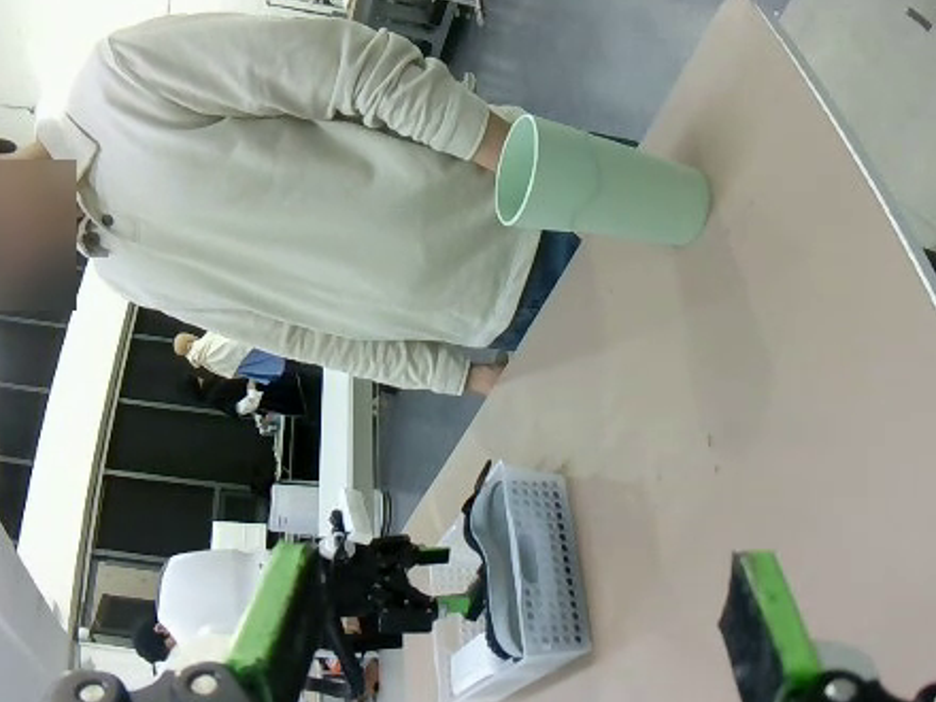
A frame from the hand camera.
- would the cup be more than 170 mm across
Write 1 for yes and 0 for no.
- 0
- Can u tell how long the cup is
- 172 mm end to end.
- Pick the farther one: the basket or the cup.
- It's the basket.
